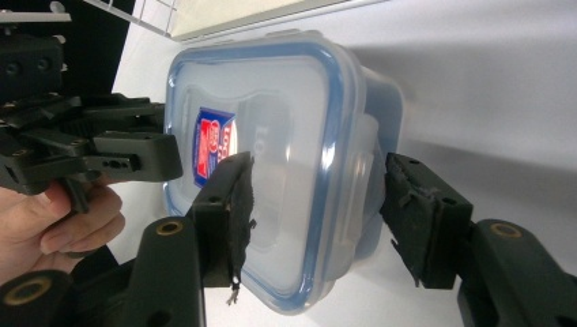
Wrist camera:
<question>Depth reading at the container at [272, 136]? Use a full sentence.</question>
<answer>From where the picture was taken, the container at [272, 136] is about 9.2cm away.</answer>
<question>How far apart, point to point, are the container at [272, 136] and point [80, 102]? Use a full sentence.</question>
<answer>Point [80, 102] lies at a distance from the container at [272, 136] of about 16.8cm.</answer>
<question>How far is point [206, 224] from point [147, 70]? Use a full sentence.</question>
<answer>A string stretched from point [206, 224] to point [147, 70] would measure 37.8cm.</answer>
<question>how much deeper in the frame is point [478, 71] than point [206, 224]
Use a full sentence.</question>
<answer>Subtracting the depth of point [206, 224] from that of point [478, 71] gives 4.3cm.</answer>
<question>Tell me how far into the scene point [147, 70] sits, measured from the camera. Use a full sentence.</question>
<answer>In camera coordinates, point [147, 70] has a depth of 38.2cm.</answer>
<question>Range to point [449, 21]? Use a full sentence.</question>
<answer>The depth of point [449, 21] is 12.3cm.</answer>
